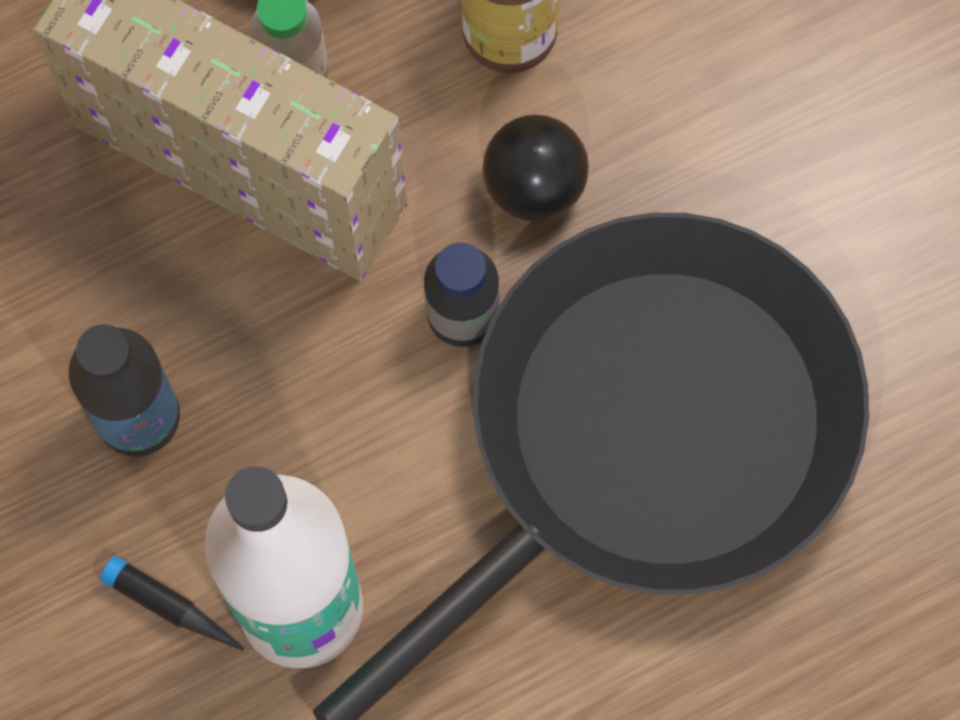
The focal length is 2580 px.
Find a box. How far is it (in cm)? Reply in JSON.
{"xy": [231, 122], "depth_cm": 148.8}
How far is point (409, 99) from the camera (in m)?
1.661
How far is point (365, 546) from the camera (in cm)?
158.0
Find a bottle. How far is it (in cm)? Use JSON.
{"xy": [284, 568], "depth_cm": 135.1}
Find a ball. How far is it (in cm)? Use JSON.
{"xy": [535, 167], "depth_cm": 157.8}
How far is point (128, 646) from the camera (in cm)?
156.4
